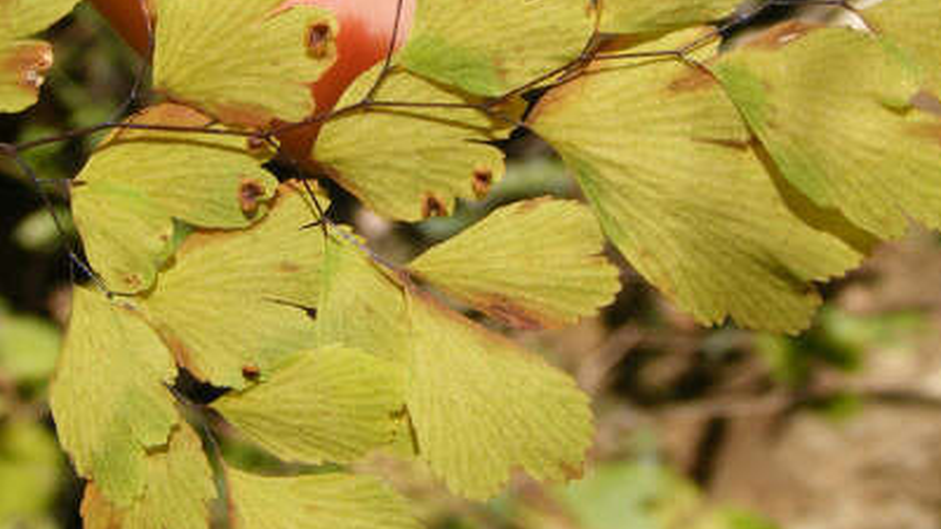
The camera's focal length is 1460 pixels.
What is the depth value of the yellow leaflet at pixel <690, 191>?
12 cm
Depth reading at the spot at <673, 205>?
12 cm
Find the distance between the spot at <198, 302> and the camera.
12 cm
